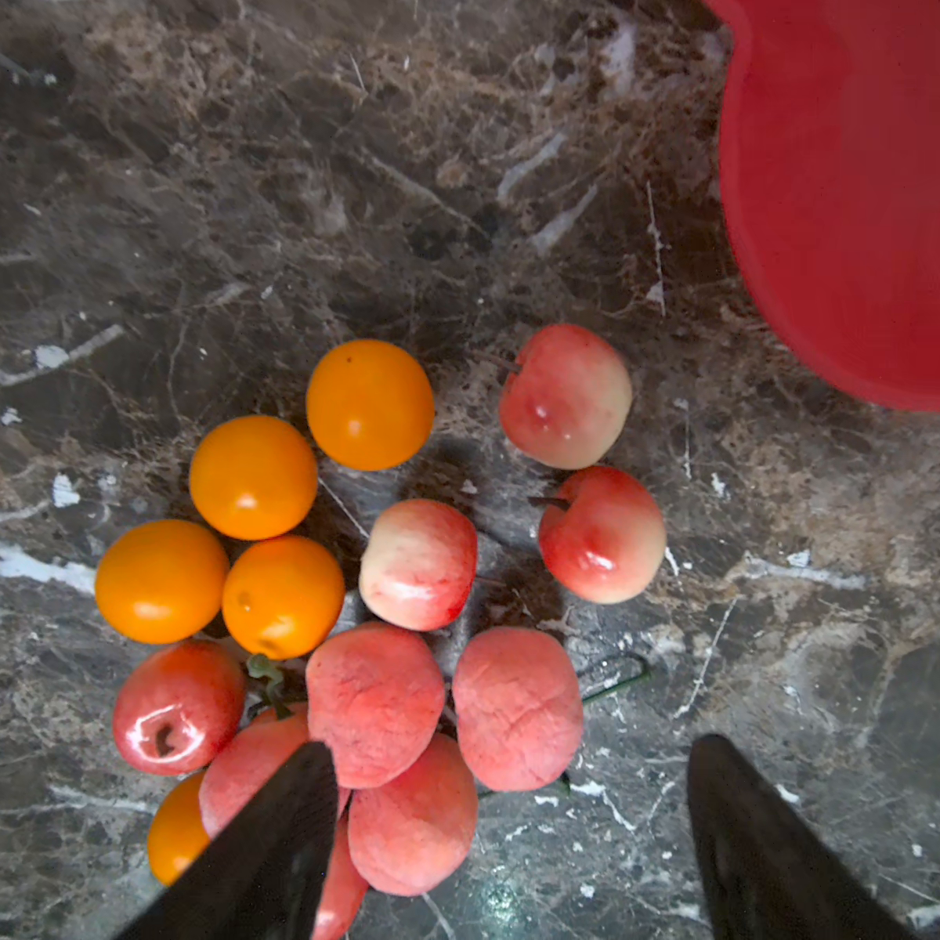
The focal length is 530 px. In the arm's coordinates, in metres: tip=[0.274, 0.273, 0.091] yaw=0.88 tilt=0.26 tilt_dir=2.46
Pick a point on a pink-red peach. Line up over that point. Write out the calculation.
Pink-red peach: pixel (518, 699)
Going straight down, the gripper lands at: (517, 579)
Gap right in the image ~ 0.001 m
Gap up in the image ~ -0.015 m
Image right, in the arm's axes = (cos(yaw), sin(yaw)) = (cos(0.88), sin(0.88)) = (0.637, 0.771)
Image up, in the arm's axes = (-sin(yaw), cos(yaw)) = (-0.771, 0.637)
Move = gap right * image right + gap up * image up = 0.001 * (0.637, 0.771) + (-0.015) * (-0.771, 0.637) = (0.012, -0.009) m
Goal = tip + move = (0.274, 0.273) + (0.012, -0.009) = (0.286, 0.264) m
Distance to move = sqrt(0.012**2 + (-0.009)**2) = 0.015 m
Already lined up (within 0.02 m)? 0.015 < 0.02, so yes
